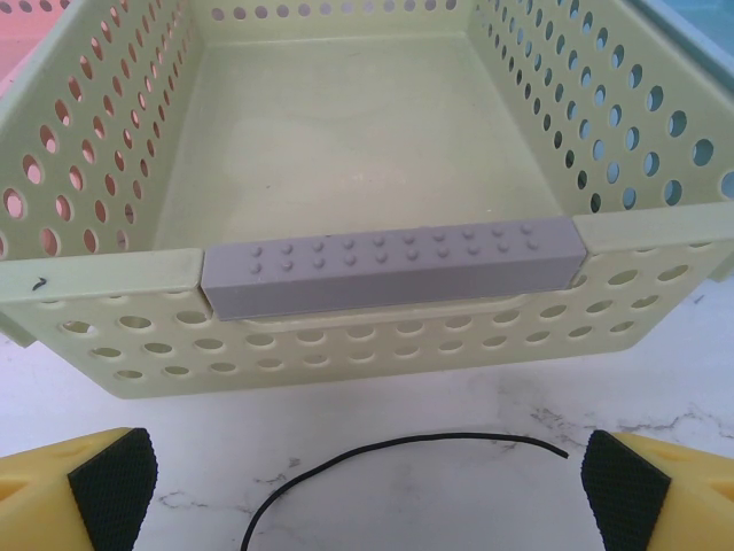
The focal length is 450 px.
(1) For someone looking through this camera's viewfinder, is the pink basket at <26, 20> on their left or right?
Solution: left
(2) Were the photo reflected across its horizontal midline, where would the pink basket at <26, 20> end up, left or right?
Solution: left
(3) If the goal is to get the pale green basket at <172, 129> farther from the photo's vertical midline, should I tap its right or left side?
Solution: right
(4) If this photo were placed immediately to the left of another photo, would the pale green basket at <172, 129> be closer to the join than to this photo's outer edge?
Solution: no
